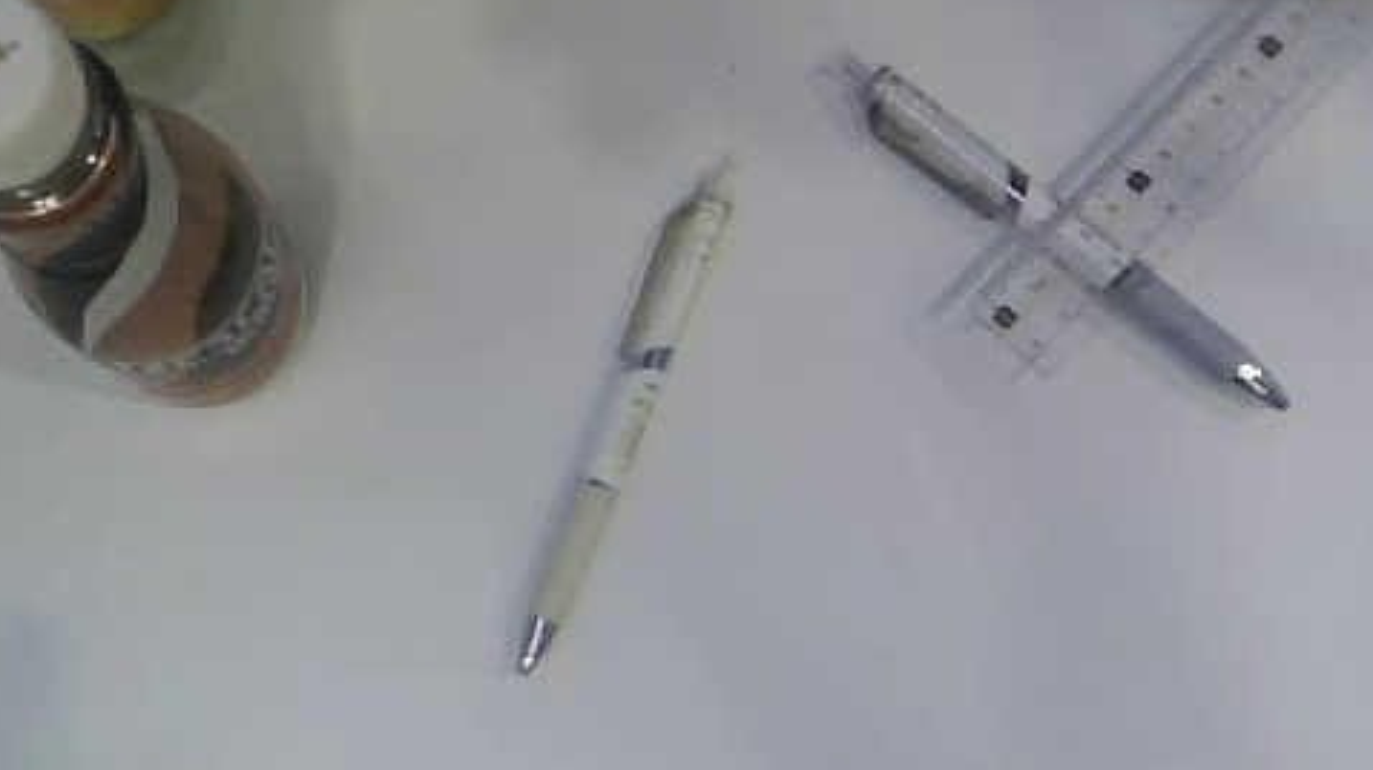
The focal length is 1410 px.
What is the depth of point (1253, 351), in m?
0.375
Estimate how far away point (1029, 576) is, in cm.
37.2
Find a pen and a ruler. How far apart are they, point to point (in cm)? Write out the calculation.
Pen: pixel (696, 225), depth ≈ 37.6 cm
Ruler: pixel (1233, 96), depth ≈ 37.1 cm
Difference in the image plane ≈ 14.2 cm
Depth difference = 37.6 − 37.1 = 0.5 cm
Total distance = √(difference in the image plane² + depth difference²) = √(14.2² + 0.5²) = 14.2 cm
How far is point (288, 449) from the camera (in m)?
0.386
